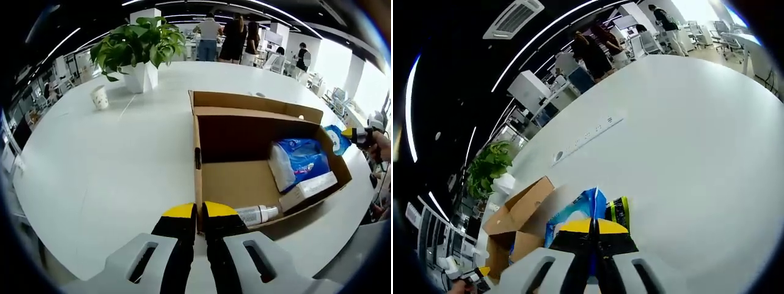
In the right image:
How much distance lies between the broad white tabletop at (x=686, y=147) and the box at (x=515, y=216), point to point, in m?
0.317 m
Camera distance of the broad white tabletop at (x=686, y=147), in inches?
6.8 in
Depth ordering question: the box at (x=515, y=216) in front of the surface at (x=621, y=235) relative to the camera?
nope
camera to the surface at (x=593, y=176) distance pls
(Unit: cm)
27.9 cm
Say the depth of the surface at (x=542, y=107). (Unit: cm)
306.7 cm
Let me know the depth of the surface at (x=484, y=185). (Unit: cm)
44.8 cm
